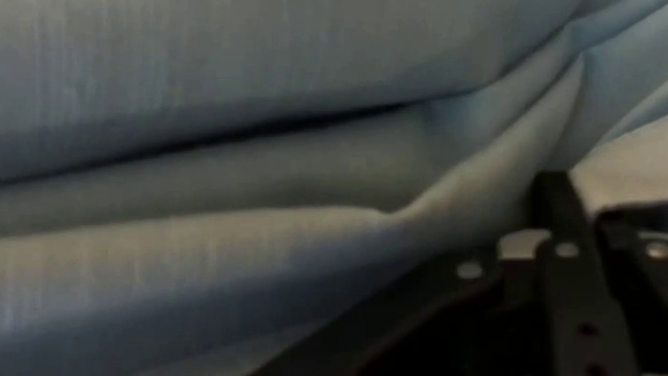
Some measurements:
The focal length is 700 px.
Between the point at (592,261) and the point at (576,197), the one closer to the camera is the point at (592,261).
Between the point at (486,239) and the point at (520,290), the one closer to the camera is the point at (520,290).
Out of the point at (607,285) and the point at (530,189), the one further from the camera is the point at (530,189).
